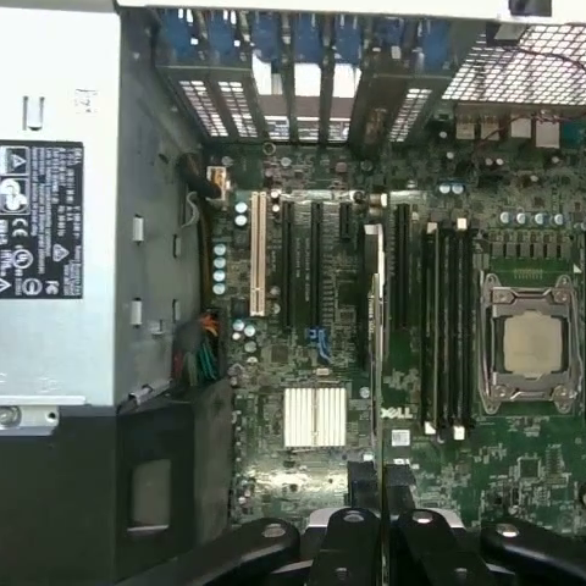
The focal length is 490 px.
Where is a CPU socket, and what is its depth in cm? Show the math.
Position in the image: (529, 354)
Edge pixels: (531, 288), (531, 401)
Apparent size = 401 - 288 = 113 px
True size ~ 8.2 cm
Depth = focal length * true size / apparent size = 490 * 8.2 / 113 = 35.6 cm
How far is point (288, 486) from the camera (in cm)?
34.3
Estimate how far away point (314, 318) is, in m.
0.34
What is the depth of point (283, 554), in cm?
9.9
